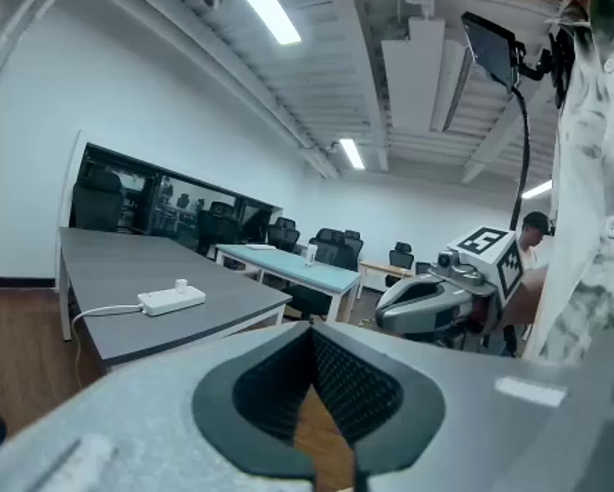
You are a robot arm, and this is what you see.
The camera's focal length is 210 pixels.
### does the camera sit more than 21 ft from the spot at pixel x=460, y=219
no

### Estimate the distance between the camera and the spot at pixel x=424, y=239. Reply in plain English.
Relative to the camera, the spot at pixel x=424, y=239 sits at a depth of 11.6 ft.

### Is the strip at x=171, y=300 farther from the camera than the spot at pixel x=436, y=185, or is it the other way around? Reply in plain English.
Ranking the strip at x=171, y=300 and the spot at pixel x=436, y=185 by depth, the farther comes out as the spot at pixel x=436, y=185.

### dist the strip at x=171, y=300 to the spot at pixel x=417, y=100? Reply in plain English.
Between the strip at x=171, y=300 and the spot at pixel x=417, y=100, the distance is 7.8 ft.

